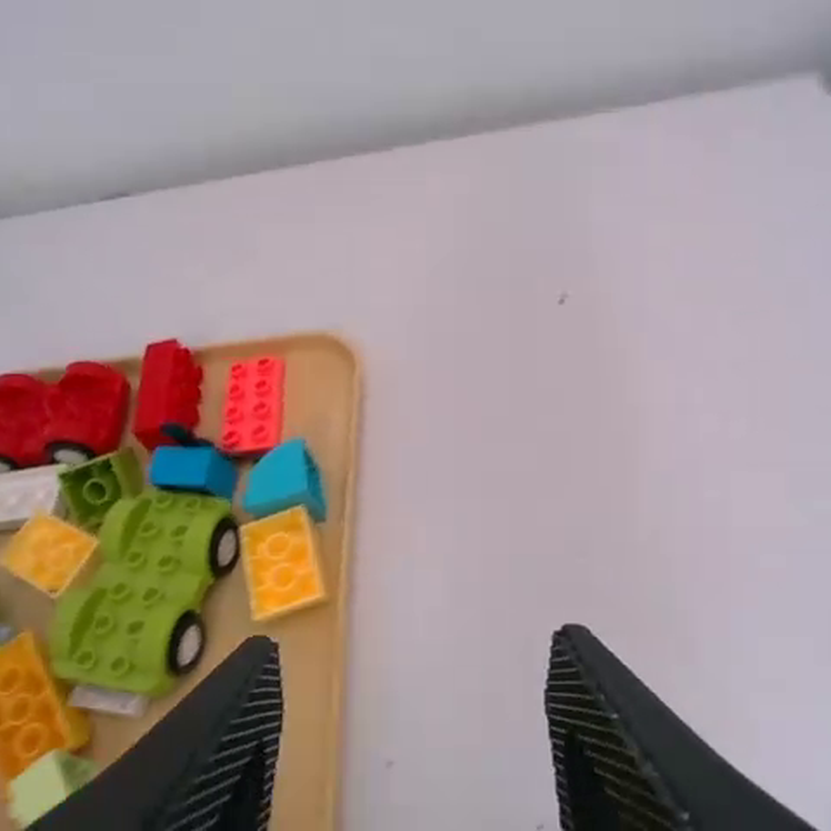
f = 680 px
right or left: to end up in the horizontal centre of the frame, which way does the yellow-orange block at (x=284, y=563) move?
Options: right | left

right

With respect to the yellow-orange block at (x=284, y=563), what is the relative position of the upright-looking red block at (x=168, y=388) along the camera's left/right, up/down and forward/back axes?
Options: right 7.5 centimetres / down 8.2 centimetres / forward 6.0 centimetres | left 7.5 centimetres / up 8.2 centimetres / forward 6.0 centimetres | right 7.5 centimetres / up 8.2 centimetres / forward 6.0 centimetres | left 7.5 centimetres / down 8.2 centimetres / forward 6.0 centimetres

left 7.5 centimetres / up 8.2 centimetres / forward 6.0 centimetres

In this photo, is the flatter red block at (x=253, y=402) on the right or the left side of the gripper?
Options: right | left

left

